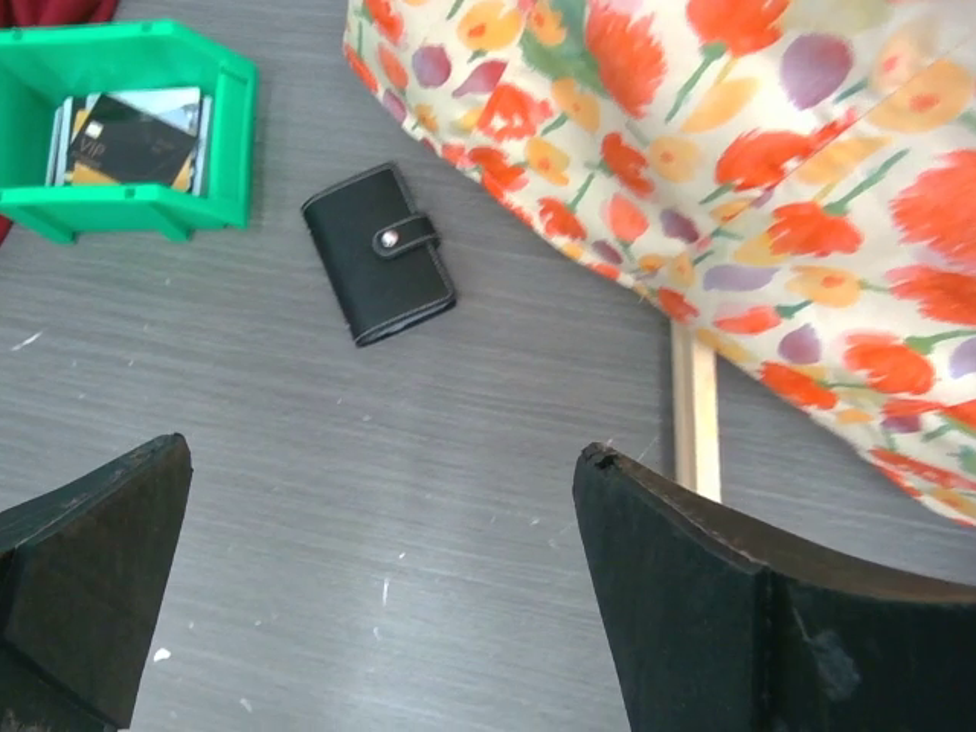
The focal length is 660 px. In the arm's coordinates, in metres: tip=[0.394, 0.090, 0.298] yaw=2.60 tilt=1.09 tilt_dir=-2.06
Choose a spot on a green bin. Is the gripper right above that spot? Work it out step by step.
Green bin: pixel (101, 46)
Spot straight below the gripper: (433, 493)
Error right in the image: about -0.210 m
Error up in the image: about 0.291 m
Image right, in the arm's axes = (cos(yaw), sin(yaw)) = (cos(2.60), sin(2.60)) = (-0.857, 0.516)
Image up, in the arm's axes = (-sin(yaw), cos(yaw)) = (-0.516, -0.857)
Move = error right * image right + error up * image up = -0.210 * (-0.857, 0.516) + 0.291 * (-0.516, -0.857) = (0.030, -0.358) m
Goal = tip + move = (0.394, 0.090) + (0.030, -0.358) = (0.424, -0.268) m
Distance to move = sqrt(0.030^2 + (-0.358)^2) = 0.359 m
Lined up (within 0.02 m)? 0.359 >= 0.02, so no
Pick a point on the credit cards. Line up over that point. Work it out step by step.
Credit cards: pixel (128, 134)
Spot straight below the gripper: (433, 493)
Error right in the image: about -0.210 m
Error up in the image: about 0.252 m
Image right, in the arm's axes = (cos(yaw), sin(yaw)) = (cos(2.60), sin(2.60)) = (-0.857, 0.516)
Image up, in the arm's axes = (-sin(yaw), cos(yaw)) = (-0.516, -0.857)
Move = error right * image right + error up * image up = -0.210 * (-0.857, 0.516) + 0.252 * (-0.516, -0.857) = (0.050, -0.324) m
Goal = tip + move = (0.394, 0.090) + (0.050, -0.324) = (0.444, -0.234) m
Distance to move = sqrt(0.050^2 + (-0.324)^2) = 0.328 m
Lined up to begin with (within 0.02 m)? 0.328 >= 0.02, so no
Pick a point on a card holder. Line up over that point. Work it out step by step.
Card holder: pixel (378, 253)
Spot straight below the gripper: (433, 493)
Error right in the image: about -0.031 m
Error up in the image: about 0.155 m
Image right, in the arm's axes = (cos(yaw), sin(yaw)) = (cos(2.60), sin(2.60)) = (-0.857, 0.516)
Image up, in the arm's axes = (-sin(yaw), cos(yaw)) = (-0.516, -0.857)
Move = error right * image right + error up * image up = -0.031 * (-0.857, 0.516) + 0.155 * (-0.516, -0.857) = (-0.053, -0.149) m
Goal = tip + move = (0.394, 0.090) + (-0.053, -0.149) = (0.341, -0.059) m
Distance to move = sqrt((-0.053)^2 + (-0.149)^2) = 0.158 m
Lined up to begin with (within 0.02 m)? 0.158 >= 0.02, so no
